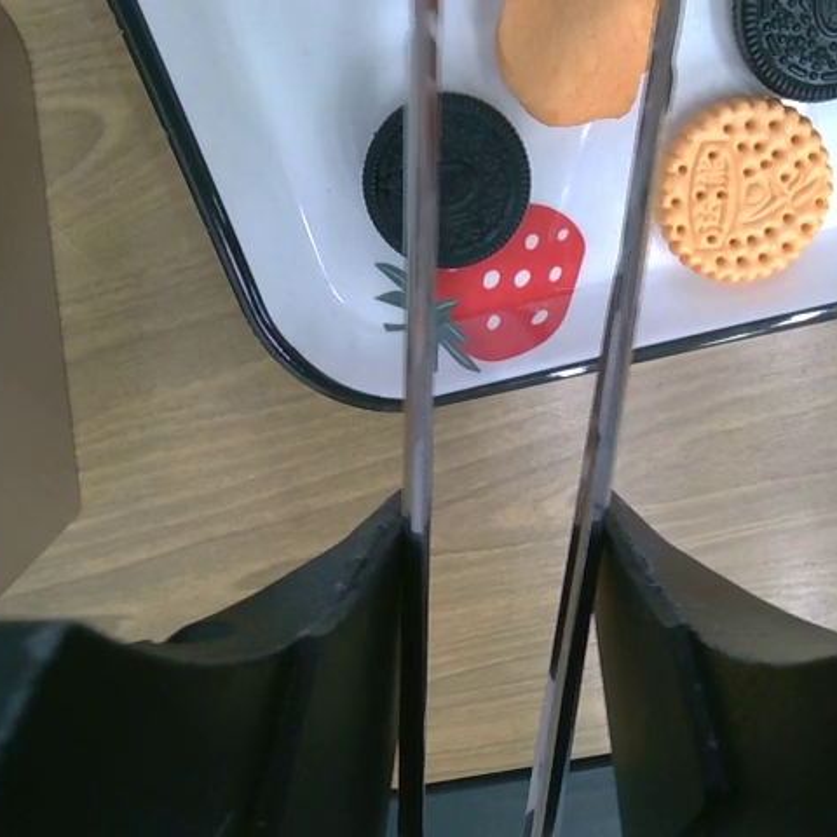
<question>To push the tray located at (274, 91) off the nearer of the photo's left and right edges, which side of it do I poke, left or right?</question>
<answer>right</answer>
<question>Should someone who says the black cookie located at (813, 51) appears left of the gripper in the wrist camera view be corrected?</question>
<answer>yes</answer>
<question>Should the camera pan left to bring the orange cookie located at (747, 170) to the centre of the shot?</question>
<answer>no</answer>
